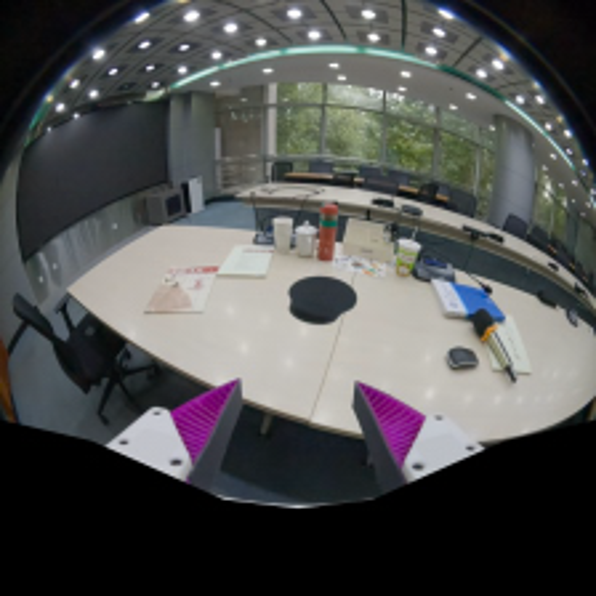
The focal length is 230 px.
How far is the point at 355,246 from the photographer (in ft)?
3.13

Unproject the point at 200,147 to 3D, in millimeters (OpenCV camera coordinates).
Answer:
(-2217, -3405, 4135)

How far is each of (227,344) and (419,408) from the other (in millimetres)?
473

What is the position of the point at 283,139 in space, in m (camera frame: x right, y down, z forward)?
(-0.355, -3.742, 4.604)

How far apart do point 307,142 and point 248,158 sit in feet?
4.75

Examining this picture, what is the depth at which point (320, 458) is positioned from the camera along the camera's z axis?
0.94m

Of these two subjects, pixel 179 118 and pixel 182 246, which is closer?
pixel 182 246

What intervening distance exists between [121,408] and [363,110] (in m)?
6.10

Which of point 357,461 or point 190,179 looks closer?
point 357,461

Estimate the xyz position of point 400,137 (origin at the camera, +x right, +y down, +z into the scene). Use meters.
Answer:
(2.257, -3.543, 3.844)

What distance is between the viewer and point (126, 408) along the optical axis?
3.438 feet

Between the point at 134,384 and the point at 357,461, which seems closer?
the point at 357,461

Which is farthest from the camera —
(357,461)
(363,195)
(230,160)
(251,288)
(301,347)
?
(230,160)

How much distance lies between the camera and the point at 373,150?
13.881ft

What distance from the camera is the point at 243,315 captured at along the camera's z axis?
2.122ft

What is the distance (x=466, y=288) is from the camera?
2.475 feet

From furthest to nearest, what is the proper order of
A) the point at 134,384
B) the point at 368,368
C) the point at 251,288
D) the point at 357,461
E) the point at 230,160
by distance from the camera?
the point at 230,160, the point at 134,384, the point at 357,461, the point at 251,288, the point at 368,368

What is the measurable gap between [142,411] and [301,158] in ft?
18.05

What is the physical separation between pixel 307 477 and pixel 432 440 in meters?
1.12

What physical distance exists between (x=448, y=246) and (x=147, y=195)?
17.044 feet

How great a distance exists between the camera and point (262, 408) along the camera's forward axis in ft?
1.42

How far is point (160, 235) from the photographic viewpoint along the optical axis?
1.22 meters

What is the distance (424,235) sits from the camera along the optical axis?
266.3 cm
